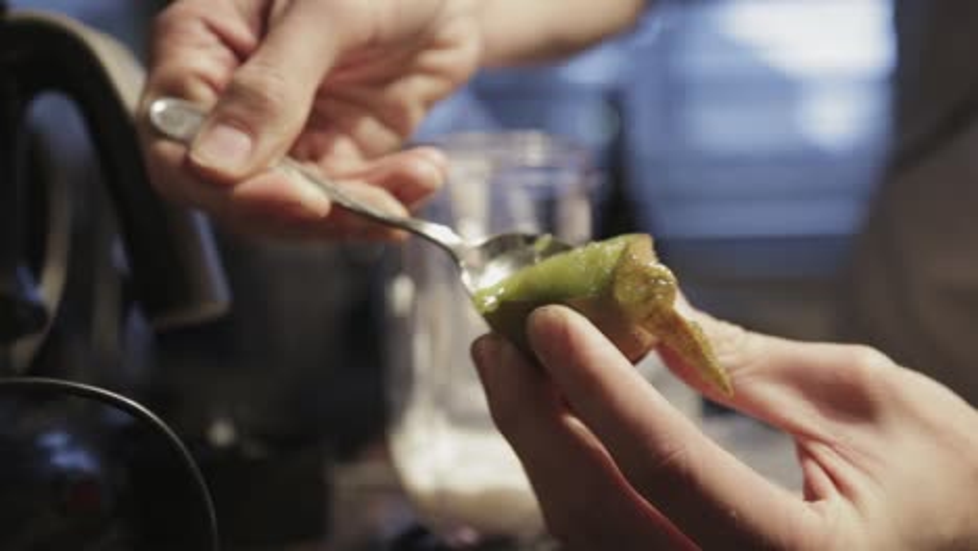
viewer distance to the metal spoon (cm): 54.0
length of the metal spoon (cm): 12.6
the spoon handle near (191, 124) observed depth (cm): 55.8
length (the spoon handle near (191, 124)) (cm): 10.6
